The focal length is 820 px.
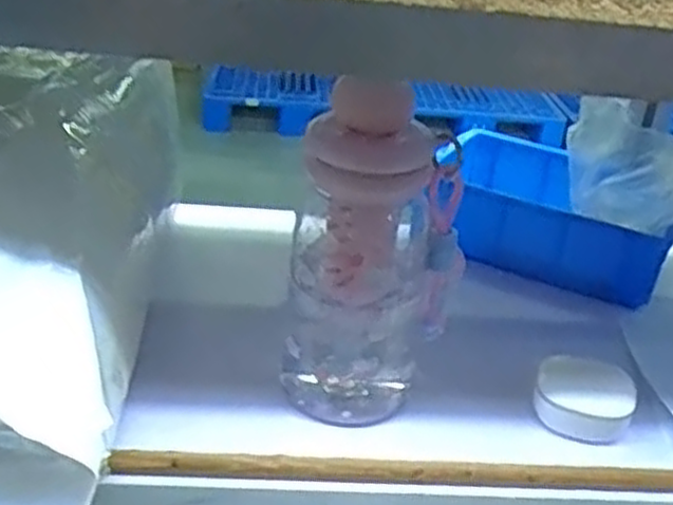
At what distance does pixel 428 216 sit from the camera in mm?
440

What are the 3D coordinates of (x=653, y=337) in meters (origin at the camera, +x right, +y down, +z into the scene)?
(0.227, 0.061, 0.579)

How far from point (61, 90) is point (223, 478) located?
0.259 meters

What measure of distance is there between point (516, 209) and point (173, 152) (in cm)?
27.2

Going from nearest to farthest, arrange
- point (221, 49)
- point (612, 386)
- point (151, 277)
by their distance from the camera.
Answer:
1. point (221, 49)
2. point (612, 386)
3. point (151, 277)

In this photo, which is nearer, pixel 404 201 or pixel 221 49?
pixel 221 49

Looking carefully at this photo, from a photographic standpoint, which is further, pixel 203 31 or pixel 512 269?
pixel 512 269

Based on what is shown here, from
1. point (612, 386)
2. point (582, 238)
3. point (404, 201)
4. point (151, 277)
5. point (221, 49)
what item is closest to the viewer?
point (221, 49)

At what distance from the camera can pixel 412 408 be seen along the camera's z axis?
1.580 feet

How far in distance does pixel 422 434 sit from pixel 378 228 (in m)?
0.135

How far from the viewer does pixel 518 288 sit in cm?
60.9

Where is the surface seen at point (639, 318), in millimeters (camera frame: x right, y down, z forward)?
(224, 49, 600)

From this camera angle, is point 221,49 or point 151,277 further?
point 151,277

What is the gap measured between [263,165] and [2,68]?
37.6cm

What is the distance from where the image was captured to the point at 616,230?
0.607 metres

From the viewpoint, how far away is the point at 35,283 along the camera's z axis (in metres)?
0.351

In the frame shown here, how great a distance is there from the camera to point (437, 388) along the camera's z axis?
0.484 meters

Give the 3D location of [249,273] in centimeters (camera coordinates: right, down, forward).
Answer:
(-6.9, 1.6, 66.1)

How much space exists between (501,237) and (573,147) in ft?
0.422

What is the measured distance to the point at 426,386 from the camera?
1.583 feet

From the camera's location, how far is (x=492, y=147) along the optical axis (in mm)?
754

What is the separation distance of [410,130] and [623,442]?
22.5 cm

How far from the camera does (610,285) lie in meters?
0.617
